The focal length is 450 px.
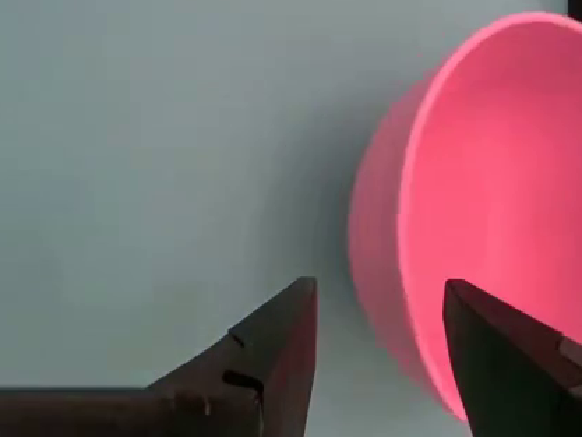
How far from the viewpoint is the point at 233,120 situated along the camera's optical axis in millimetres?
167

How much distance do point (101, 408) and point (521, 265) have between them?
0.212m

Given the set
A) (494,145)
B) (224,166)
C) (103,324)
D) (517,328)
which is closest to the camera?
(517,328)

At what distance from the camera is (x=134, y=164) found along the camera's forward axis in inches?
5.97

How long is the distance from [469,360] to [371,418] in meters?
0.112

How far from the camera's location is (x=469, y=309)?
83mm

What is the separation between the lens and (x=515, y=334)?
71mm

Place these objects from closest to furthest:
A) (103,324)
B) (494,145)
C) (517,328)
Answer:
(517,328), (103,324), (494,145)

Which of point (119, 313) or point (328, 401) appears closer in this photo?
point (119, 313)

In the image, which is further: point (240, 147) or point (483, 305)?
point (240, 147)

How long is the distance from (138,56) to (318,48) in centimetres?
7.1

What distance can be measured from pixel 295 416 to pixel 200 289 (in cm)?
8.2

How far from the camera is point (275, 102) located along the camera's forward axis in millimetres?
175

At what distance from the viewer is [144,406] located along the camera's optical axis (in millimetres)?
37

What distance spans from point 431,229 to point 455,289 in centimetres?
11.6

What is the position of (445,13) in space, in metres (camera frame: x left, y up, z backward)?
(-0.078, 0.103, -0.221)

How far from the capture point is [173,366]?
5.91 inches

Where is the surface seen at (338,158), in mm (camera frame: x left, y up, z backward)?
(-20, 25, -186)

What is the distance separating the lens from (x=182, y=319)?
153 mm

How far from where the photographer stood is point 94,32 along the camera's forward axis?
0.150 meters

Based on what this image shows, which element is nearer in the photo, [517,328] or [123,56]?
[517,328]

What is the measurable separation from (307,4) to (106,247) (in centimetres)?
12.2

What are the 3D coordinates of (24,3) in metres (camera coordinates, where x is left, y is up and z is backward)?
(0.078, 0.063, -0.142)
